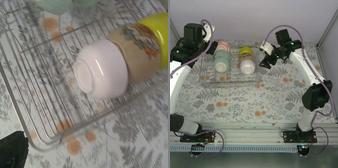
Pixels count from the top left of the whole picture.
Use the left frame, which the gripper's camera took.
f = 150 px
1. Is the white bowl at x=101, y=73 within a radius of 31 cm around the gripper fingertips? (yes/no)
yes
